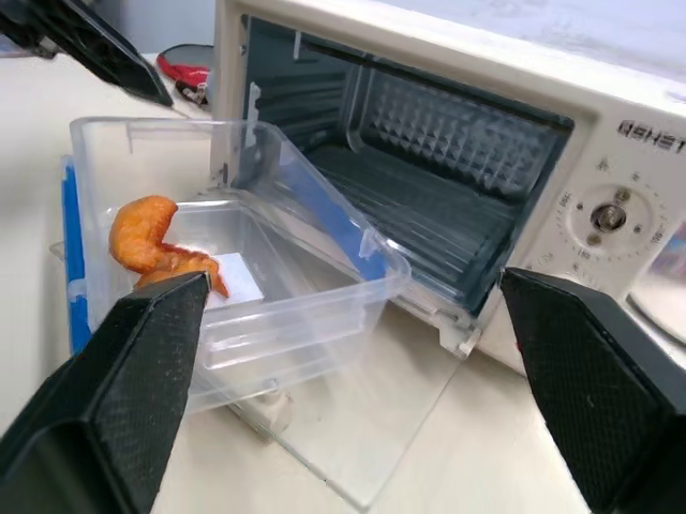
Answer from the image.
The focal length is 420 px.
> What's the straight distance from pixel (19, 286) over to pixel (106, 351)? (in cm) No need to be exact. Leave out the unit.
30
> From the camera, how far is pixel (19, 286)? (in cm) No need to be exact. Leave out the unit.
29
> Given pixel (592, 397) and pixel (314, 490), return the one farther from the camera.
pixel (314, 490)
